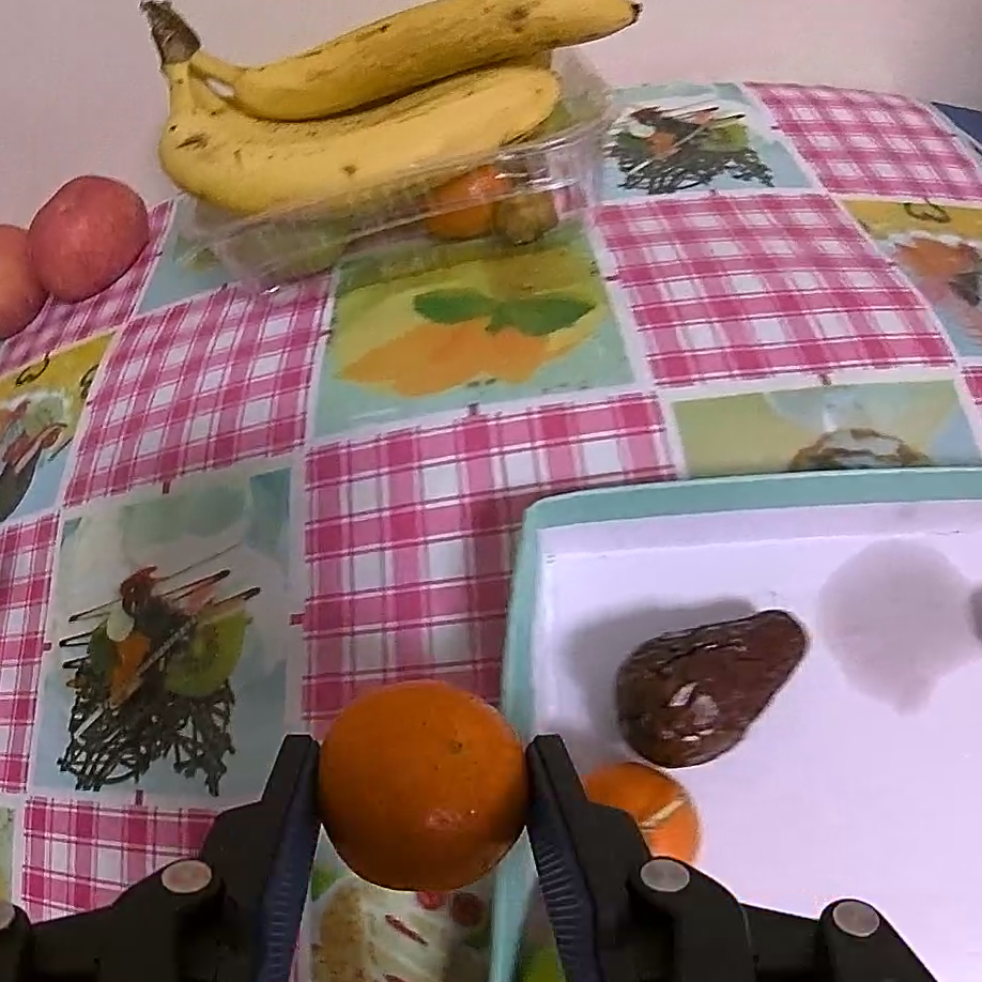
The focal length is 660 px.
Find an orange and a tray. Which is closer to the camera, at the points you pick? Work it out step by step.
Orange: at (422, 769), depth ≈ 9.6 cm
Tray: at (903, 779), depth ≈ 13.7 cm
Comparison: 9.6 < 13.7
Closer: orange
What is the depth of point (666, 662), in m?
0.14
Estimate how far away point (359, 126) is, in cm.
21.6
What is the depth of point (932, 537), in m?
0.16
